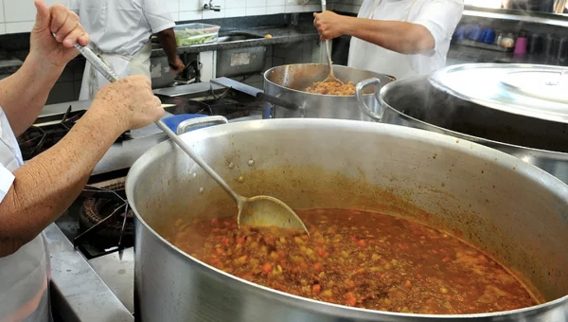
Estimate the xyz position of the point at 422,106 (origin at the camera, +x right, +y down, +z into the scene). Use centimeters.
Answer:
(46, -18, 179)

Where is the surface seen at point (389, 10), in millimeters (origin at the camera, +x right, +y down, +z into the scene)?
(497, -707, 2529)

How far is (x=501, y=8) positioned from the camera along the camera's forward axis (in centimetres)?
420

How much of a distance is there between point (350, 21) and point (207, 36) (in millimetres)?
2196

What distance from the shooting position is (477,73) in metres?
1.74

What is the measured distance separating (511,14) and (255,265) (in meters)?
3.69

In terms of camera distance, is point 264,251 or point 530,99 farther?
point 530,99

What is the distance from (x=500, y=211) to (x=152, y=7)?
256 cm

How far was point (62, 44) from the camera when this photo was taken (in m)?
1.22

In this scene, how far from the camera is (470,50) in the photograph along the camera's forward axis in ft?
13.7

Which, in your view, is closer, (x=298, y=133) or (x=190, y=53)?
(x=298, y=133)

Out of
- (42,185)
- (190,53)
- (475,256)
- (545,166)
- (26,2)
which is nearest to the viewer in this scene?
(42,185)

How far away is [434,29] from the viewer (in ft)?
7.48

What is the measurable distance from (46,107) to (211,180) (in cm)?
127

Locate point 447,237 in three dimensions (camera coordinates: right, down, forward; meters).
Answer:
(0.44, 0.20, 1.44)

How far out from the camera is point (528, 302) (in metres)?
1.22

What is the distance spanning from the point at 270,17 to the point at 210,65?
3.63ft

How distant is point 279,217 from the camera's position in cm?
135

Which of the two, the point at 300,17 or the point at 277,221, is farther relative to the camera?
the point at 300,17

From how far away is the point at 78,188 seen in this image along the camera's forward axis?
1.00 m

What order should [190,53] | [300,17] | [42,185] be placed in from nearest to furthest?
[42,185] < [190,53] < [300,17]

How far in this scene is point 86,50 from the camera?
1152 mm

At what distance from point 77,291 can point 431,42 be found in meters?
1.75
